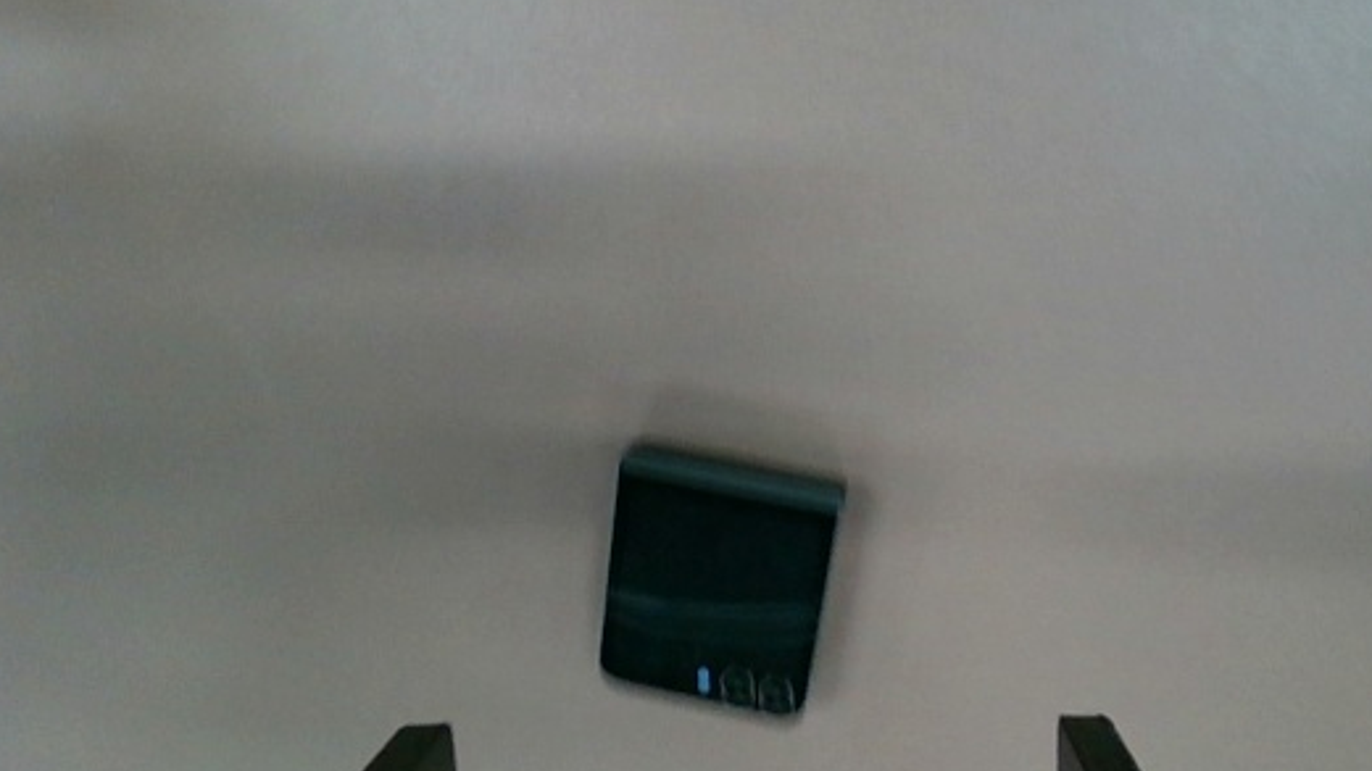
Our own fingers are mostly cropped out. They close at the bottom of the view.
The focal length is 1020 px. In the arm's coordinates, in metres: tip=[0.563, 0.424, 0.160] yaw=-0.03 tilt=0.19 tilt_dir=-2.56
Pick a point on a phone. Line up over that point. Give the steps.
Phone: pixel (720, 577)
Where the gripper would land: (867, 440)
Offset right in the picture ≈ -0.045 m
Offset up in the picture ≈ -0.041 m
Picture right, in the arm's axes = (cos(yaw), sin(yaw)) = (cos(-0.03), sin(-0.03)) = (1.000, -0.030)
Picture up, in the arm's axes = (-sin(yaw), cos(yaw)) = (0.030, 1.000)
Move = offset right × picture right + offset up × picture up = -0.045 × (1.000, -0.030) + (-0.041) × (0.030, 1.000) = (-0.046, -0.040) m
Target = tip + move = (0.563, 0.424) + (-0.046, -0.040) = (0.517, 0.384) m
Distance to move = √((-0.046)² + (-0.040)²) = 0.061 m
Lined up before the move (within 0.02 m)? 0.061 ≥ 0.02, so no
